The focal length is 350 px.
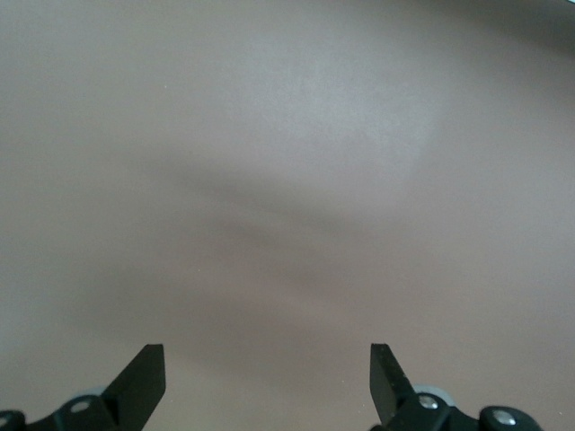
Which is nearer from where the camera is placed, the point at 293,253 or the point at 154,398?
the point at 154,398

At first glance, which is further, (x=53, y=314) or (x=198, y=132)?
(x=53, y=314)

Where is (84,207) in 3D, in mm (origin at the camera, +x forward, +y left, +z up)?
(549, 328, 18)

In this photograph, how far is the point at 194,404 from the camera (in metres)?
0.624

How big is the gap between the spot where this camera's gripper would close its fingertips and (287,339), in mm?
445

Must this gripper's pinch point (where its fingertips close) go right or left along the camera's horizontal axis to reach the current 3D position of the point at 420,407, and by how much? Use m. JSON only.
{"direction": "right", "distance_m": 0.049}

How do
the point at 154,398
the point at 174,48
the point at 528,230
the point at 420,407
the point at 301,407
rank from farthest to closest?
the point at 301,407
the point at 528,230
the point at 174,48
the point at 154,398
the point at 420,407

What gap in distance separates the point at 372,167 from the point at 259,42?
0.239 metres

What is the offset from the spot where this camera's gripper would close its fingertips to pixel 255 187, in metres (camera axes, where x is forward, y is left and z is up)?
(0.366, 0.042, 0.111)

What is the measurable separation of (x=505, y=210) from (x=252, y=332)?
445 mm

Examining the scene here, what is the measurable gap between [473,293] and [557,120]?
0.280 m

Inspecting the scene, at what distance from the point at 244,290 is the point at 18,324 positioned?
1.337ft

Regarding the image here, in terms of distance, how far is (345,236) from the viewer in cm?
54.2

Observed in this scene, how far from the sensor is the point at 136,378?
123mm

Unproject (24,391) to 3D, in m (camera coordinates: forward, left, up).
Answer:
(0.634, 0.486, -0.314)

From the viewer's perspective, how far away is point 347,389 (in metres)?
0.604

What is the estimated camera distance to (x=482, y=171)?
20.10 inches

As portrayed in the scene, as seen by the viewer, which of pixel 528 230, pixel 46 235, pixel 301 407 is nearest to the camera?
pixel 528 230

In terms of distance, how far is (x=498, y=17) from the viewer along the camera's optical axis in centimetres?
46.3

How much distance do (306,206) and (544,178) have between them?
35.2 centimetres

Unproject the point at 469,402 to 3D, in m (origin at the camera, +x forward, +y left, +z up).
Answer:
(0.600, -0.311, -0.319)

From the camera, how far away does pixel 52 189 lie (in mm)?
544

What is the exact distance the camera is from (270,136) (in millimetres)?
512

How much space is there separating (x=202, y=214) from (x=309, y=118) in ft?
0.717

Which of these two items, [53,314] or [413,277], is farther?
[53,314]

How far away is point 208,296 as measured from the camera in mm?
575

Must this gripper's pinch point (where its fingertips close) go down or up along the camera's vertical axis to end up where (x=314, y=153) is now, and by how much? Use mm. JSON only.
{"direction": "up", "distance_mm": 159}
